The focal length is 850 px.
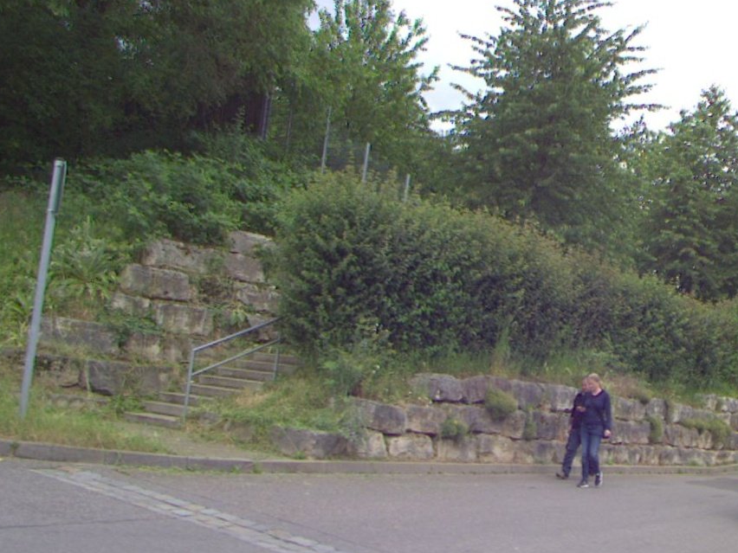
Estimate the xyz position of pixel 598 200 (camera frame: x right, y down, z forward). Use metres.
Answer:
(6.99, -2.29, 25.67)

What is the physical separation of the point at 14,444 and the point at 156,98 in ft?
34.0

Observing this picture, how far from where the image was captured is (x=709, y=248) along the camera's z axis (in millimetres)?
32428

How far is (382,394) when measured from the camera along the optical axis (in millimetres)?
11970

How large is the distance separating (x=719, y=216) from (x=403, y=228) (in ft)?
81.8

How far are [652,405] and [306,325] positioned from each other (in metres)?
9.20

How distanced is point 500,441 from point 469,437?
0.90 meters

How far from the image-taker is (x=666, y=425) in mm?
18329

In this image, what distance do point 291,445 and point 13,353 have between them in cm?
432

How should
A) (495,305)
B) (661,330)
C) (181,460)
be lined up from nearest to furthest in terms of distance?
(181,460), (495,305), (661,330)

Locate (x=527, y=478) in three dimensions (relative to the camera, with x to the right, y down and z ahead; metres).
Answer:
(2.43, 3.01, 12.91)

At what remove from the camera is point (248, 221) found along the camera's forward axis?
56.2 ft

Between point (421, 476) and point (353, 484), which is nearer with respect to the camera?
point (353, 484)

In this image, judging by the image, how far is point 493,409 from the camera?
13468 mm

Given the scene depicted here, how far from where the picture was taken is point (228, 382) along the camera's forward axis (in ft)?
44.7

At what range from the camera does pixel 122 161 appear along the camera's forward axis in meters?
19.6

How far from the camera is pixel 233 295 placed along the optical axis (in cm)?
1540

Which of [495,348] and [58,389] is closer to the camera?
[58,389]

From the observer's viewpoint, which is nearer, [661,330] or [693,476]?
[693,476]

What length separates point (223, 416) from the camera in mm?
11718

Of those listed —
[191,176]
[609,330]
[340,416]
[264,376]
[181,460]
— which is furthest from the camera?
[609,330]

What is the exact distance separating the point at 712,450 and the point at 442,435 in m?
11.0

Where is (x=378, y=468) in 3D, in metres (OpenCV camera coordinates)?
(0.13, 2.42, 11.22)
